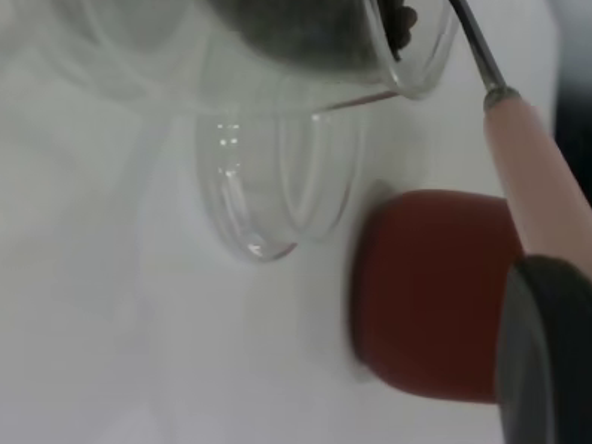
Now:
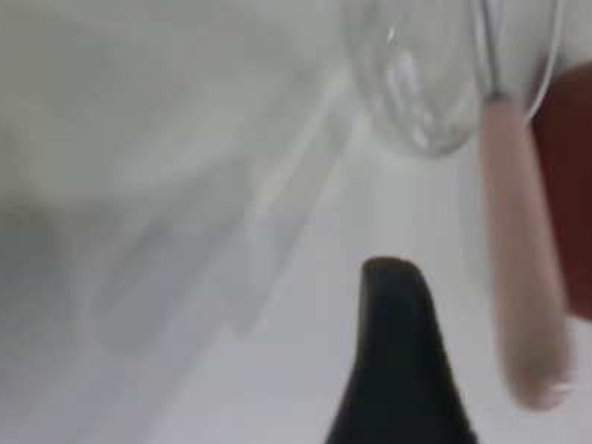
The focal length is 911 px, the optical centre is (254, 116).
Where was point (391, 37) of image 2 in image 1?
[230, 179]
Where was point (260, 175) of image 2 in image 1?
[130, 272]
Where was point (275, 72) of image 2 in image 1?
[143, 205]
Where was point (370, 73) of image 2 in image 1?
[213, 204]
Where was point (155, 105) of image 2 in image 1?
[64, 226]
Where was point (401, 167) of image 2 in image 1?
[238, 270]
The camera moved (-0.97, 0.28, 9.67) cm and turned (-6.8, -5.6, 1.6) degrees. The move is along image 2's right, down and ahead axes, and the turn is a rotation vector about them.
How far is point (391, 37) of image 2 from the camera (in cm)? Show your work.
Same point in image 1: (230, 179)
Lens distortion: small
With the camera's turn undone = (230, 179) rotated by (6.8, 5.6, -1.6) degrees = (319, 70)
Shift in x = 319 - 391 = -72 px
Pixels from centre = 319 - 254 = 65 px
Depth = (focal length × move right - pixels from centre × move ahead) / shift = (911 × (-0.97) - 65 × 9.67) / (-72) = (-883.67 - 628.55) / (-72) = -1512.22 / (-72) = 21.0 cm
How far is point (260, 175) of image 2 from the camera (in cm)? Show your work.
Same point in image 1: (130, 272)
Lens distortion: small
With the camera's turn undone = (130, 272) rotated by (6.8, 5.6, -1.6) degrees = (224, 164)
Shift in x = 224 - 260 = -36 px
Pixels from centre = 224 - 254 = -30 px
Depth = (focal length × move right - pixels from centre × move ahead) / shift = (911 × (-0.97) - (-30) × 9.67) / (-36) = (-883.67 - (-290.1)) / (-36) = -593.57 / (-36) = 16.5 cm
